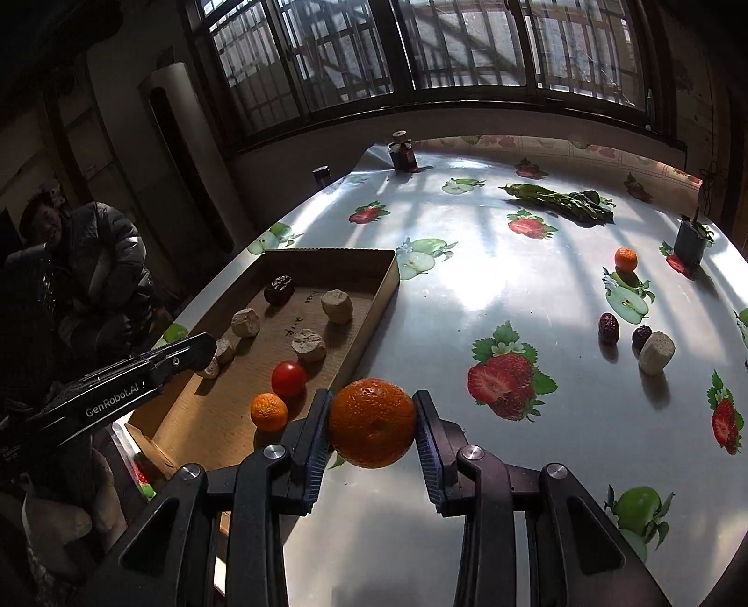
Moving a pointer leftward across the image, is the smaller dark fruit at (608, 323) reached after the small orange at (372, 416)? no
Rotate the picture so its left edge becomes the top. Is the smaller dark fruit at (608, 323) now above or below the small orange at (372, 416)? below
